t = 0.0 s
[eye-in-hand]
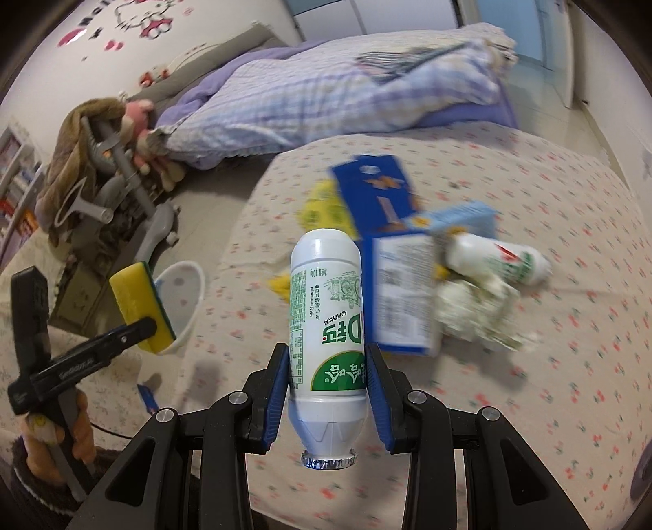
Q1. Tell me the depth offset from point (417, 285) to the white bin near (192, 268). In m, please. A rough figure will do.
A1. about 0.27 m

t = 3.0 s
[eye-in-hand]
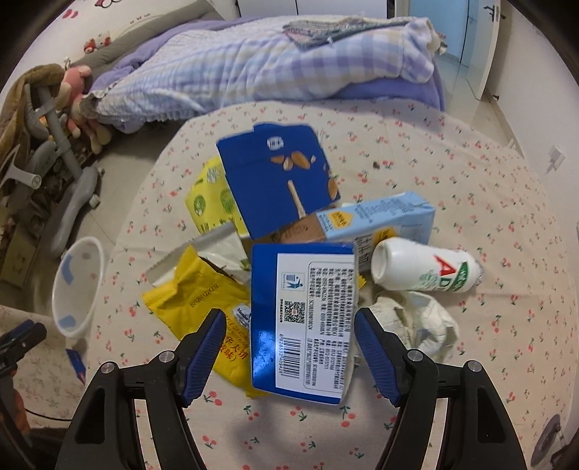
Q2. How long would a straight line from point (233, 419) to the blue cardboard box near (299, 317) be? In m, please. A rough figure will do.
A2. about 0.12 m

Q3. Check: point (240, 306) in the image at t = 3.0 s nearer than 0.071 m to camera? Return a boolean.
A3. false

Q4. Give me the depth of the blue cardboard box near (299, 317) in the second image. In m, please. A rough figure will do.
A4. about 0.11 m

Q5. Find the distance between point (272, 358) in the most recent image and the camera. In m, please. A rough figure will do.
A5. about 0.12 m

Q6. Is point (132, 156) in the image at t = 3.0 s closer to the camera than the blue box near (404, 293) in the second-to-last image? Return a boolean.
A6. false

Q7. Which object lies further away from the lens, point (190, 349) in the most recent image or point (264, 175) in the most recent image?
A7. point (264, 175) in the most recent image

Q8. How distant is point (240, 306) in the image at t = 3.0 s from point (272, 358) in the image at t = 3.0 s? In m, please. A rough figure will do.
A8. about 0.04 m

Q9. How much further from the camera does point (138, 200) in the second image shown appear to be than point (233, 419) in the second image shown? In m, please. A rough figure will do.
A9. about 0.14 m

